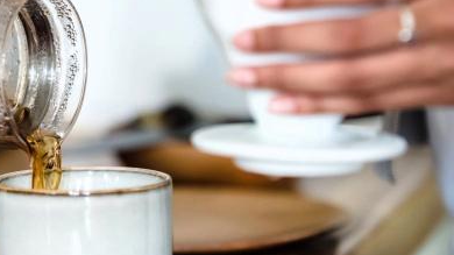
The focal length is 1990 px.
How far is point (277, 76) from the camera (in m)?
0.877
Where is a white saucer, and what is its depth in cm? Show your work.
Pixel: (298, 157)
Edges: (193, 143), (403, 153)
Size in pixels = √((403 − 193)² + (153 − 143)²) = 210 px
True size ≈ 9.5 cm
Depth = focal length × true size / size in pixels = 1990 × 9.5 / 210 = 90.0 cm
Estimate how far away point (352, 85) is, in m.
0.878
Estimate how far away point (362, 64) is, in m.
0.876
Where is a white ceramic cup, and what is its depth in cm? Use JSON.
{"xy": [84, 254], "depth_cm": 99.9}
